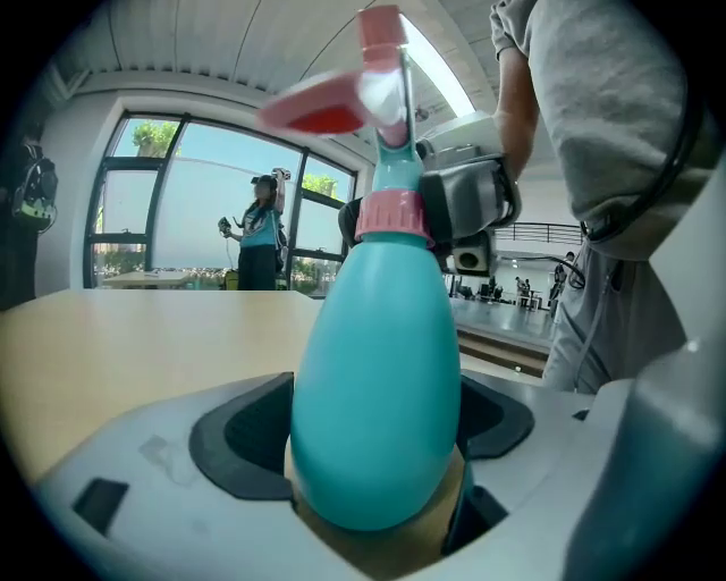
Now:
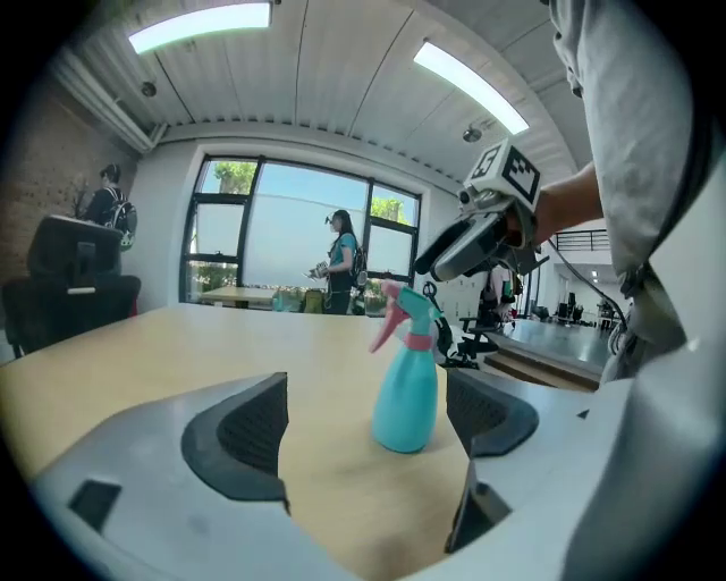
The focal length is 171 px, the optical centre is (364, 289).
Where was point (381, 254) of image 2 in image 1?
[312, 231]
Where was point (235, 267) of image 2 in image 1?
[143, 247]
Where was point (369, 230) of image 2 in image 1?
[299, 204]
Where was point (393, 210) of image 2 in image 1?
[326, 188]
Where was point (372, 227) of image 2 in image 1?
[303, 201]
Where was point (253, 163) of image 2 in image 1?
[176, 123]
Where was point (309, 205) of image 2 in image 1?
[232, 172]
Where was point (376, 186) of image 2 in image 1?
[310, 157]
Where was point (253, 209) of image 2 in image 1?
[168, 175]
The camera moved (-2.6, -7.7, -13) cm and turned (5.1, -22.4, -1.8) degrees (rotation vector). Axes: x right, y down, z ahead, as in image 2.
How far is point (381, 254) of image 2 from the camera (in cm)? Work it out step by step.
Same point in image 1: (312, 231)
Lens distortion: small
Corrected for the turn = (312, 231) rotated by (-5.1, 22.4, 1.8) degrees = (382, 249)
Parallax in y = 249 - 254 = -5 px, too small to triangulate
Estimated depth ≈ 260.9 cm
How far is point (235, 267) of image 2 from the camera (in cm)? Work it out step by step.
Same point in image 1: (143, 247)
Lens distortion: too large to triangulate
Estimated depth ≈ 201.9 cm
